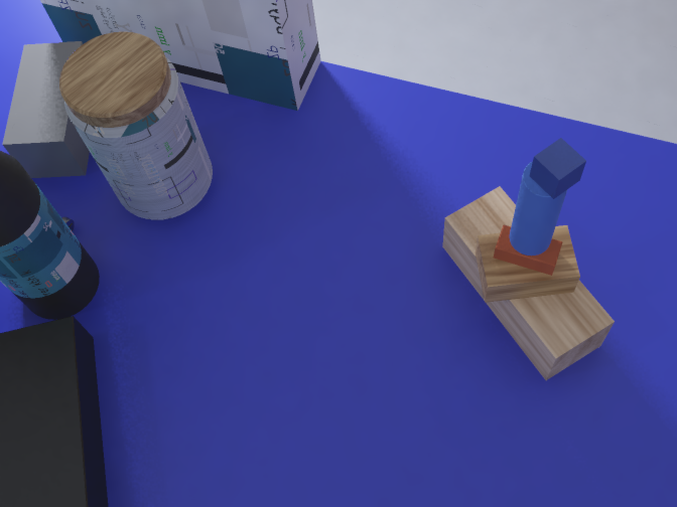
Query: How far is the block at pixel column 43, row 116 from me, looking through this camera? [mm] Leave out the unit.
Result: 652
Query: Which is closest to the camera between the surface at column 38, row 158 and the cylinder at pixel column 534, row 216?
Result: cylinder at pixel column 534, row 216
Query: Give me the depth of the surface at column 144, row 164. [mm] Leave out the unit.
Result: 582
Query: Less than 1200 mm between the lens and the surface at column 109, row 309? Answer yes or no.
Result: yes
